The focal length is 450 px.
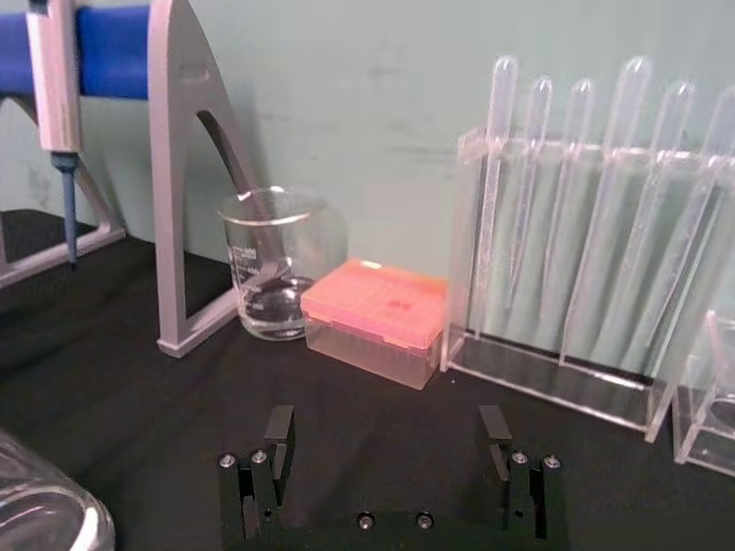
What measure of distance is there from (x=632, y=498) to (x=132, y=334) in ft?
1.345

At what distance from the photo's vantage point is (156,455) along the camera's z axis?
298 millimetres

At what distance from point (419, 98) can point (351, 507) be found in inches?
11.42

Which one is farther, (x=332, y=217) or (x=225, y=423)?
(x=332, y=217)

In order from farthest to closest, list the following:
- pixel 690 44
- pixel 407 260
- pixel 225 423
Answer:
pixel 407 260, pixel 225 423, pixel 690 44

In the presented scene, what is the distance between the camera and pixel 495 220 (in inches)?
13.84

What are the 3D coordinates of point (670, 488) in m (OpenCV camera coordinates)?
(0.182, 0.127, 0.267)

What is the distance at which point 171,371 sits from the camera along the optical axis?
1.215 ft

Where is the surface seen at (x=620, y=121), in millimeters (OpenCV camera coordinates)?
(147, -89, 258)

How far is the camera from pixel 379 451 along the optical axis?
0.973 ft

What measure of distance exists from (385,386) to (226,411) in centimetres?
11.9

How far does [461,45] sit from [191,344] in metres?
0.322

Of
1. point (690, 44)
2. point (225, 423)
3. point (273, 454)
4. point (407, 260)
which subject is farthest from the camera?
point (407, 260)

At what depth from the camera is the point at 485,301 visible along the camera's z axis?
390mm

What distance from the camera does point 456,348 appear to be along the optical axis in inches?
14.96

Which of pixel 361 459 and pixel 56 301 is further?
pixel 56 301

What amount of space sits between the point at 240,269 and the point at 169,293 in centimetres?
6.2

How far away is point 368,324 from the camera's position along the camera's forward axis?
0.345 metres

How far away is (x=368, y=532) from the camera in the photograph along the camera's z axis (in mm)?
101

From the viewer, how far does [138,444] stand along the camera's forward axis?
0.999 ft

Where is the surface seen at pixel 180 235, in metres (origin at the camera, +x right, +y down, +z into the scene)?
(-0.148, -0.032, 0.363)

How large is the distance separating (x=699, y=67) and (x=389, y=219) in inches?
9.38

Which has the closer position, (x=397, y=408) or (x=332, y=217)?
(x=397, y=408)
